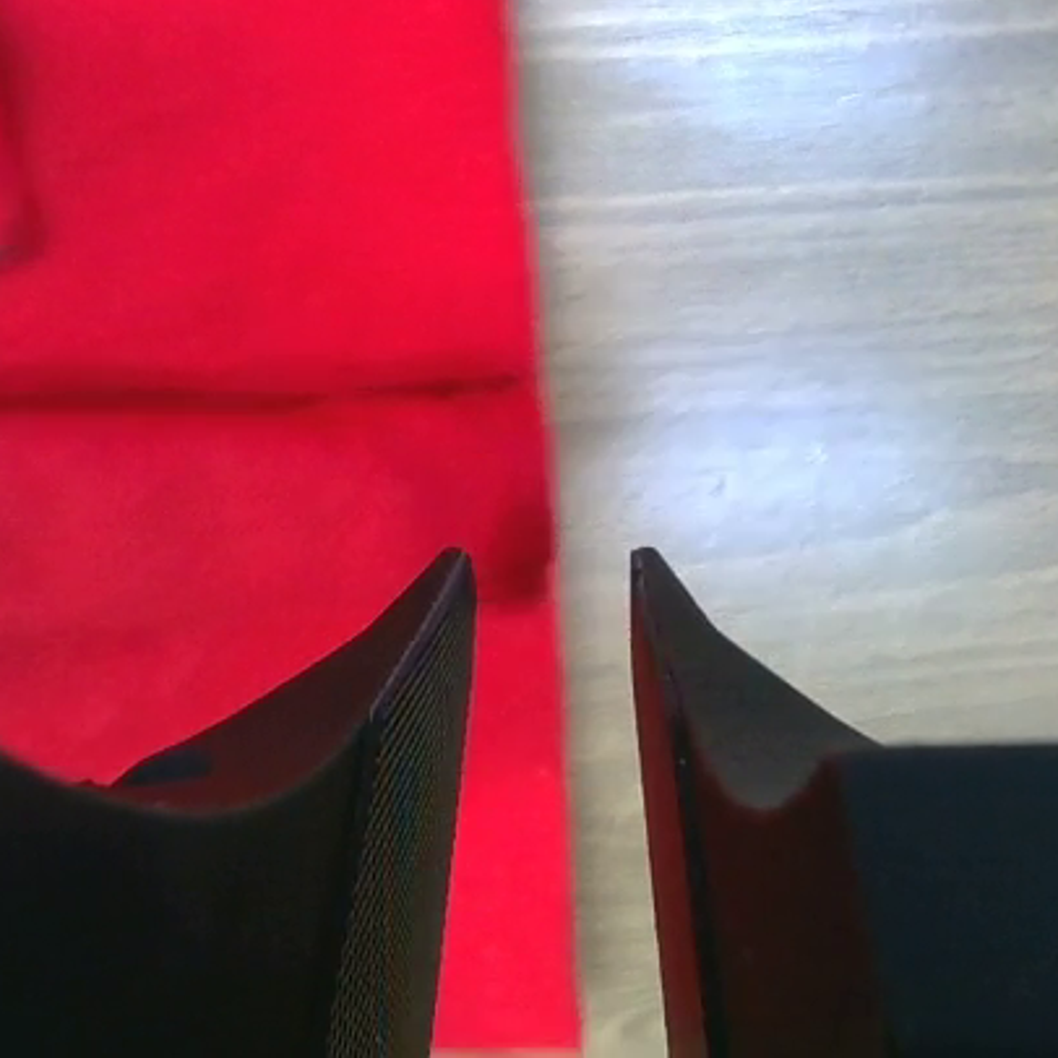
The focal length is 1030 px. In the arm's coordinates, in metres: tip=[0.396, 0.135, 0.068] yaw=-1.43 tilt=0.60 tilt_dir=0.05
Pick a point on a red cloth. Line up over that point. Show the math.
Red cloth: at (217, 147)
Spot straight below the gripper: (540, 484)
Error right in the picture ≈ -0.053 m
Error up in the picture ≈ 0.061 m
Picture right, in the arm's axes = (cos(yaw), sin(yaw)) = (cos(-1.43), sin(-1.43)) = (0.140, -0.990)
Picture up, in the arm's axes = (-sin(yaw), cos(yaw)) = (0.990, 0.140)
Move = error right × picture right + error up × picture up = -0.053 × (0.140, -0.990) + 0.061 × (0.990, 0.140) = (0.053, 0.061) m
Target = tip + move = (0.396, 0.135) + (0.053, 0.061) = (0.449, 0.196) m
Length of the move = √(0.053² + 0.061²) = 0.081 m
Lined up to begin with (within 0.02 m)? 0.081 ≥ 0.02, so no
